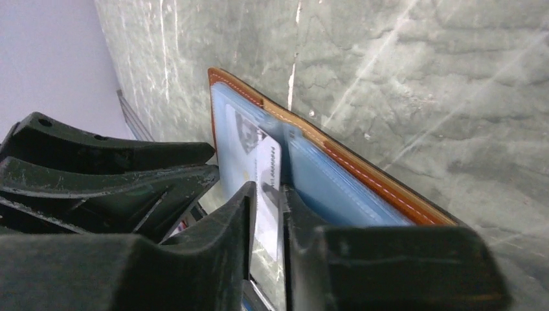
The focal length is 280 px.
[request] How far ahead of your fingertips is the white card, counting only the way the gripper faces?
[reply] 0.7 inches
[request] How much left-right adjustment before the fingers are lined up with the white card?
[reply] Left: 0.3 inches
